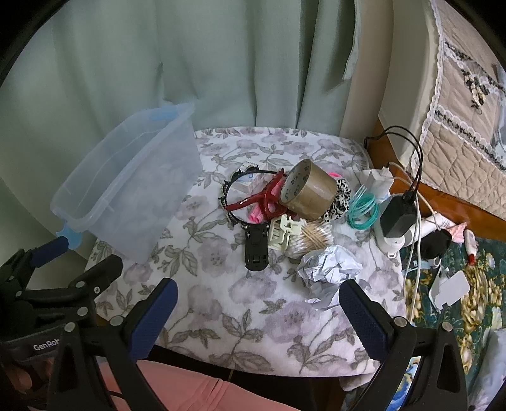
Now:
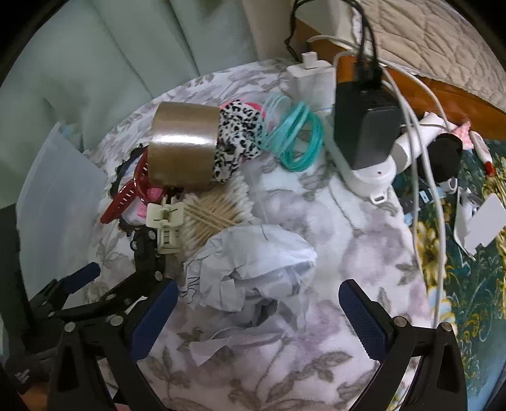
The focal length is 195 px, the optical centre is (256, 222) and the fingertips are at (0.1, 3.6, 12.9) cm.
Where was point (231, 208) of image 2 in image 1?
[324, 236]
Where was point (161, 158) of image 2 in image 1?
[305, 196]
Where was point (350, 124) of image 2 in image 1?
[392, 216]
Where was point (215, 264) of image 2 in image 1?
[328, 258]
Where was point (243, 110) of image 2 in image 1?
[345, 187]
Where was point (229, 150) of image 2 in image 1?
[340, 208]
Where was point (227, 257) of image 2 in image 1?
[334, 256]
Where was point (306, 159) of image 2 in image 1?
[364, 225]
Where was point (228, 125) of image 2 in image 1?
[342, 194]
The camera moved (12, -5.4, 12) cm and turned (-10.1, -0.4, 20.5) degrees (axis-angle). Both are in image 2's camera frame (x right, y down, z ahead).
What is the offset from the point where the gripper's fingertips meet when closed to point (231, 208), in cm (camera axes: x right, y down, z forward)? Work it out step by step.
In image 1: (324, 236)
Lens distortion: small
With the camera's turn undone = (324, 236) rotated by (10.1, 0.4, -20.5) degrees = (321, 177)
Parallax in x = 321 - 231 = 90 px
Pixels from centre = 321 - 256 = 65 px
Depth = (focal length · move right - pixels from centre · move ahead) / parallax = (195 · 12 - 65 · 12) / 90 = (2340 - 780) / 90 = 1560 / 90 = 17.3 cm
Right of the camera = (x - centre x) · depth / focal length = (231 - 256) · 17.3 / 195 = -2.2 cm
Down from the camera = (y - centre y) · depth / focal length = (208 - 222) · 17.3 / 195 = -1.2 cm
From the fingertips = (right, down, depth) - fingertips = (-2.2, -1.2, 17.3) - (0.1, 3.6, 12.9) = (-2.3, -4.8, 4.4) cm
Between the fingers? no
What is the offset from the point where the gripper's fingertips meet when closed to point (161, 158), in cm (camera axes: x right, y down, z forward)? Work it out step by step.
In image 1: (305, 196)
Lens distortion: too large to triangulate
Estimated depth ≈ 13.4 cm
Right of the camera ≈ -7.5 cm
Down from the camera ≈ -5.0 cm
From the fingertips = (right, down, depth) - fingertips = (-7.5, -5.0, 13.4) - (0.1, 3.6, 12.9) = (-7.6, -8.6, 0.5) cm
Between the fingers? no
